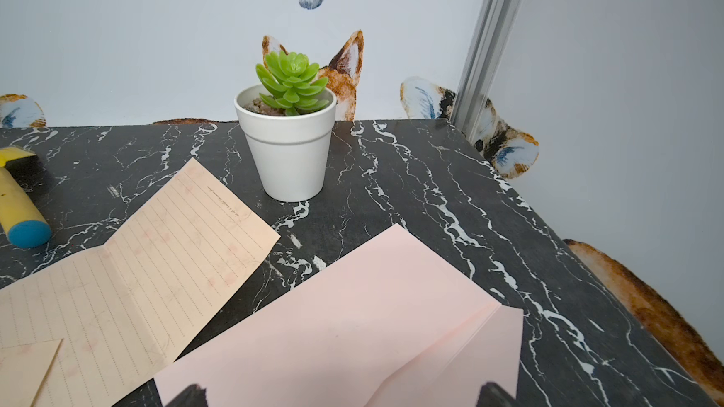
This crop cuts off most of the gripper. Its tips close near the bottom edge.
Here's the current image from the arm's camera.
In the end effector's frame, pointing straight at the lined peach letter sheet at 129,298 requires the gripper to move down.
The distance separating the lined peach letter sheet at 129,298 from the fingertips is 19.0 centimetres.
